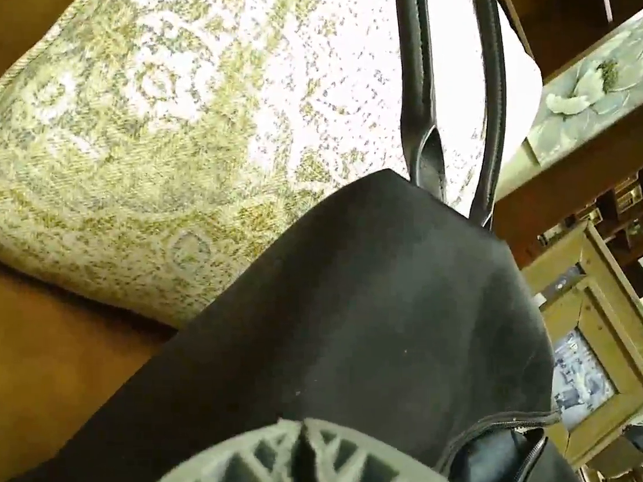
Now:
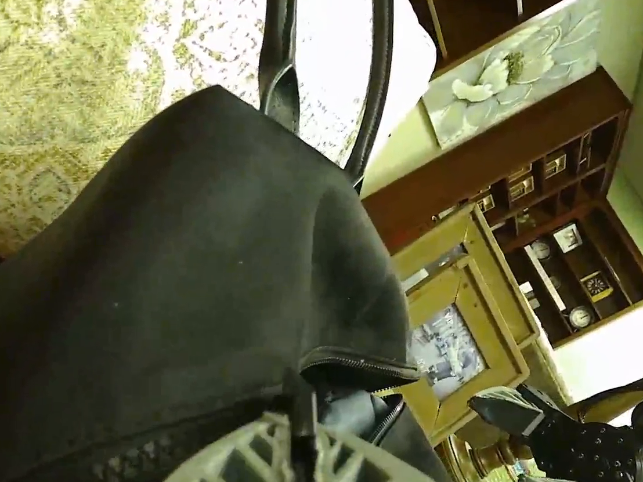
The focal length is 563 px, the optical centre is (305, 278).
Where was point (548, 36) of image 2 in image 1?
[641, 40]
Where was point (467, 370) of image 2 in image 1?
[596, 396]
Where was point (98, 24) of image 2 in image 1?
[229, 92]
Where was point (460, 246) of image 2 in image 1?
[576, 266]
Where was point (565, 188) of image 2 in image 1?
out of view
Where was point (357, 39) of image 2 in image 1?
[471, 75]
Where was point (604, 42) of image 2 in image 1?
out of view
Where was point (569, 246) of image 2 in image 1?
out of view
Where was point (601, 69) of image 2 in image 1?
out of view
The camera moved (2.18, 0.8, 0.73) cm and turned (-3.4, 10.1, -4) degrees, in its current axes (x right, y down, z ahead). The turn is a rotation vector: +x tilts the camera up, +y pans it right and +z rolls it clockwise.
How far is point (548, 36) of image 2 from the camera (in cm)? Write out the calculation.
Same point in image 1: (641, 40)
Lens distortion: too large to triangulate
Depth ≈ 273.5 cm
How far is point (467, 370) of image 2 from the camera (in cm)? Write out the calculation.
Same point in image 1: (596, 396)
Lens distortion: too large to triangulate
Depth ≈ 107.3 cm
